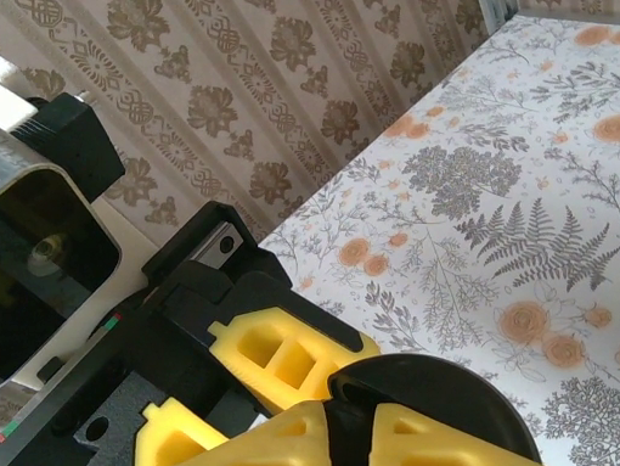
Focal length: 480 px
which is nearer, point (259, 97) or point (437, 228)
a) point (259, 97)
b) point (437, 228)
b)
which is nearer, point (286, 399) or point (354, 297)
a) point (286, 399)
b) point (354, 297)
a)
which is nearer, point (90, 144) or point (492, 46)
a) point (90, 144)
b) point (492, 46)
a)
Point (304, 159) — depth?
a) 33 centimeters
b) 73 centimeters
b)
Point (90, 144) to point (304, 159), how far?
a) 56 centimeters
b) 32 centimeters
a)
